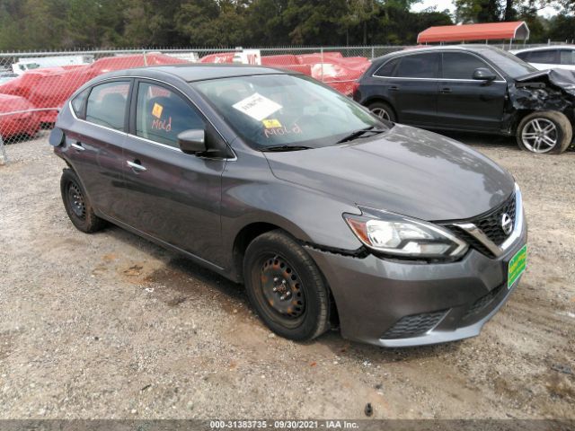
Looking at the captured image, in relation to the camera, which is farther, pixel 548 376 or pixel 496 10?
pixel 496 10

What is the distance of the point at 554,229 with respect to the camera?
4.52 m

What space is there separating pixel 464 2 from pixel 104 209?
5216 centimetres

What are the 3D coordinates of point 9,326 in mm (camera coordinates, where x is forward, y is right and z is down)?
(3369, -1998, 797)

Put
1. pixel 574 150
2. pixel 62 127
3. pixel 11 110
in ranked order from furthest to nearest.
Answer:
pixel 11 110
pixel 574 150
pixel 62 127

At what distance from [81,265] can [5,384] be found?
1.65m

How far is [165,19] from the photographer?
213ft

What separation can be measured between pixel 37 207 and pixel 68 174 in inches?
60.9

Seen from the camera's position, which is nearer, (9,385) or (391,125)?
(9,385)

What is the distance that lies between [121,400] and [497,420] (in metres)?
1.96

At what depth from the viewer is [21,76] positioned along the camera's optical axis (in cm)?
1180

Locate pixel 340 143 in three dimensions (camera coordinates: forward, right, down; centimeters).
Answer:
(326, 37, -50)

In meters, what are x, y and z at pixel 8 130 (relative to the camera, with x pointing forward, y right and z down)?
(10.26, -6.10, -1.86)

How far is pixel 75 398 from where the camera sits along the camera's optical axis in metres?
2.61

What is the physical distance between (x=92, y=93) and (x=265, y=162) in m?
2.50

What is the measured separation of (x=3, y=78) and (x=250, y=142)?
17672 mm

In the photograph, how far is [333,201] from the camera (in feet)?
8.47

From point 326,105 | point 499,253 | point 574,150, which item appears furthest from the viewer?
point 574,150

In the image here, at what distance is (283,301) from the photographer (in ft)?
9.59

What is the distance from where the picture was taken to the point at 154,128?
12.0ft

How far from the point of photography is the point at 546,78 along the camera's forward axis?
23.7ft

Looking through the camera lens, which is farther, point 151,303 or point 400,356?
point 151,303

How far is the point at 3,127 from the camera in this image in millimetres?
10078
